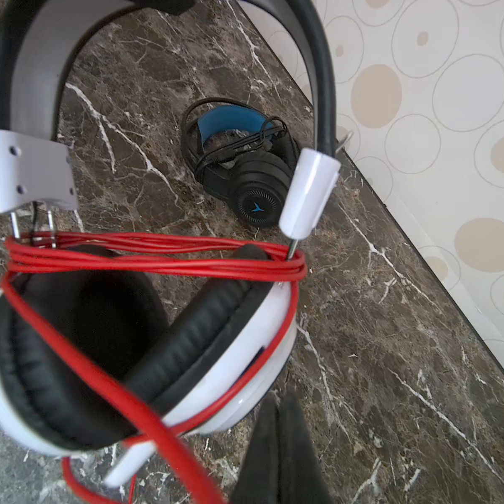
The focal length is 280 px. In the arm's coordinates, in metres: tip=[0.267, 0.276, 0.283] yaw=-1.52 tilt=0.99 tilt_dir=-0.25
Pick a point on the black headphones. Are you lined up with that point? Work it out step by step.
Black headphones: pixel (251, 186)
Going straight down, the gripper lands at: (245, 407)
Offset right in the image ≈ 0.047 m
Offset up in the image ≈ 0.230 m
Image right, in the arm's axes = (cos(yaw), sin(yaw)) = (cos(-1.52), sin(-1.52)) = (0.051, -0.999)
Image up, in the arm's axes = (-sin(yaw), cos(yaw)) = (0.999, 0.051)
Move = offset right × image right + offset up × image up = 0.047 × (0.051, -0.999) + 0.230 × (0.999, 0.051) = (0.232, -0.035) m
New position = tip + move = (0.267, 0.276) + (0.232, -0.035) = (0.499, 0.241) m
Distance to move = √(0.232² + (-0.035)²) = 0.235 m
Lined up (within 0.02 m)? 0.235 ≥ 0.02, so no
